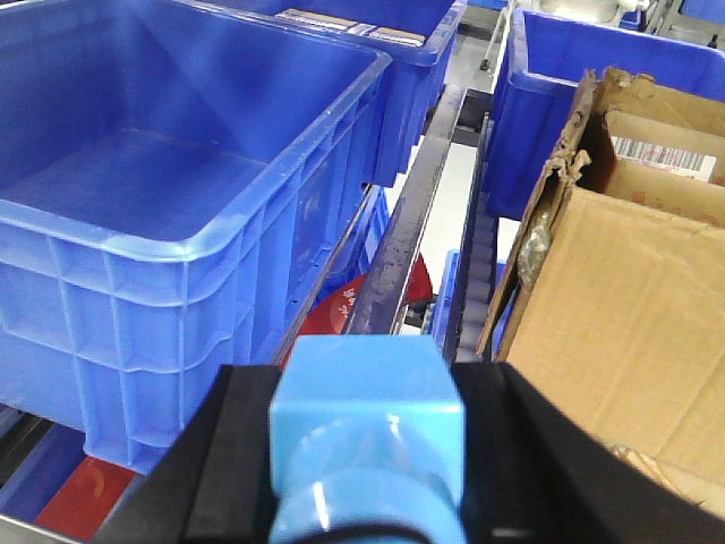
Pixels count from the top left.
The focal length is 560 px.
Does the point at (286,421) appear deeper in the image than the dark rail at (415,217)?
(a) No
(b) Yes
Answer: a
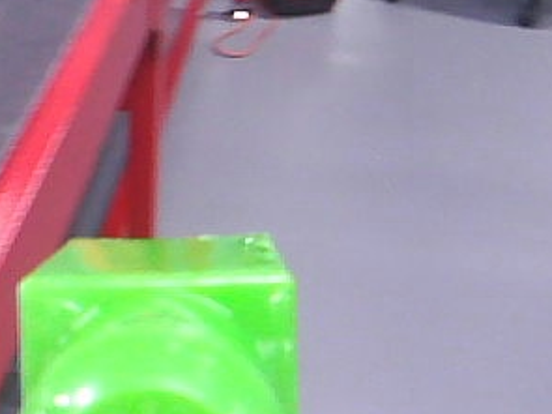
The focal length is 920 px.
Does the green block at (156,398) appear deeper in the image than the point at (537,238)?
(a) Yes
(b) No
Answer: b
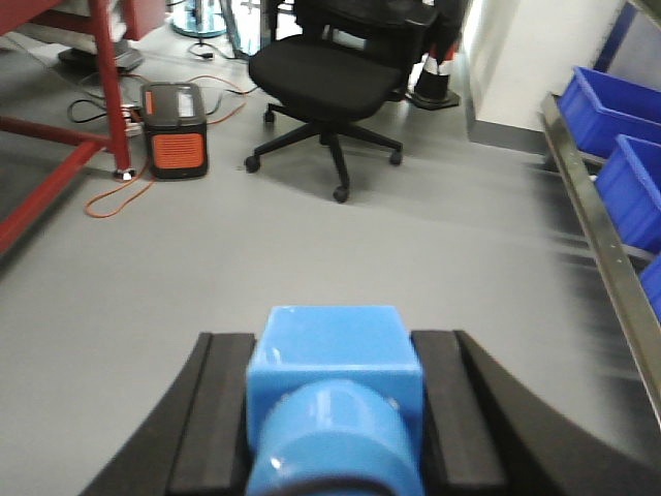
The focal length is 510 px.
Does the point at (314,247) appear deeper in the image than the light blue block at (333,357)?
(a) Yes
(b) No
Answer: a
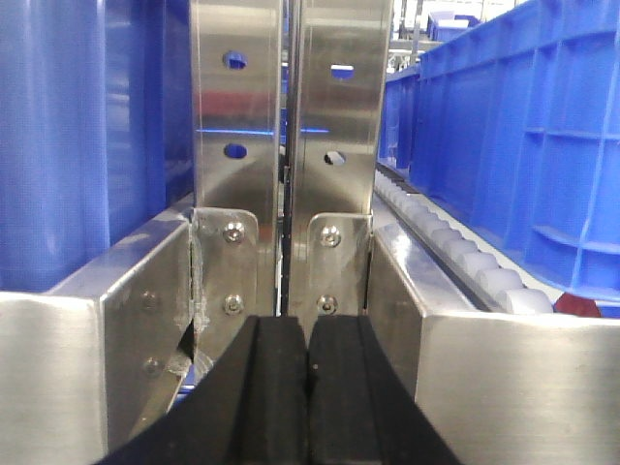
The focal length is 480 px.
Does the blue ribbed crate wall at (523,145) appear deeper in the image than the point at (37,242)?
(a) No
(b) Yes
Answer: b
